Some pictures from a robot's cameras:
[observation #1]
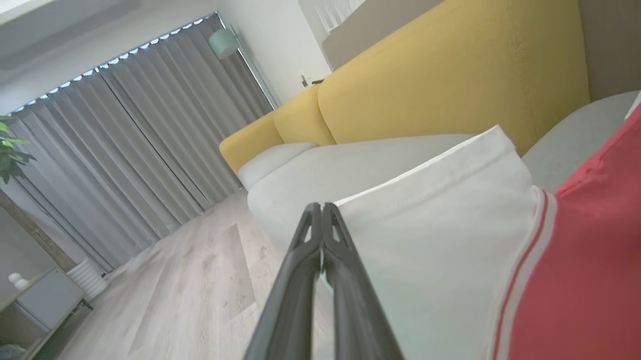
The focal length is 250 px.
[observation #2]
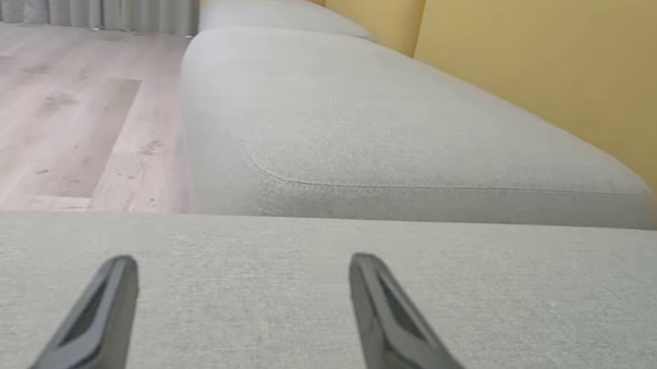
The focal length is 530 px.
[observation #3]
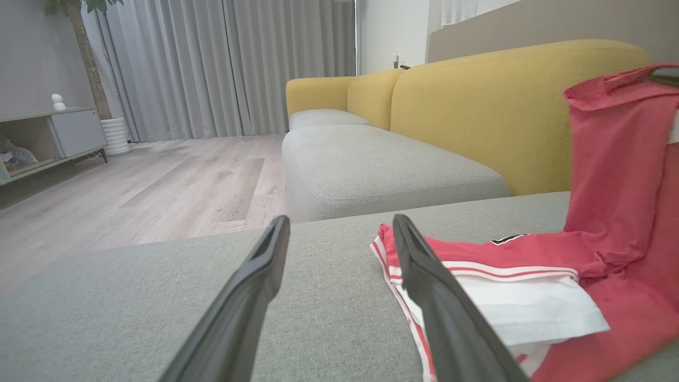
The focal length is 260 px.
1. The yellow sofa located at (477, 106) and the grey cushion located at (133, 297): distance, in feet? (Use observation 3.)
Between the yellow sofa located at (477, 106) and the grey cushion located at (133, 297), the distance is 3.2 ft.
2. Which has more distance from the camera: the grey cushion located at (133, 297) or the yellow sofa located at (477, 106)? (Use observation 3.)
Of the yellow sofa located at (477, 106) and the grey cushion located at (133, 297), the one farther from the camera is the yellow sofa.
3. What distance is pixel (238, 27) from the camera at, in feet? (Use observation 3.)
Pixel (238, 27) is at a depth of 9.7 ft.
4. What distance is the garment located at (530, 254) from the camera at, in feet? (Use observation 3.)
The z-distance from the camera to the garment located at (530, 254) is 0.9 ft.
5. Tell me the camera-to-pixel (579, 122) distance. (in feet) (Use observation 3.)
Along the camera's viewing axis, pixel (579, 122) is 0.8 ft out.
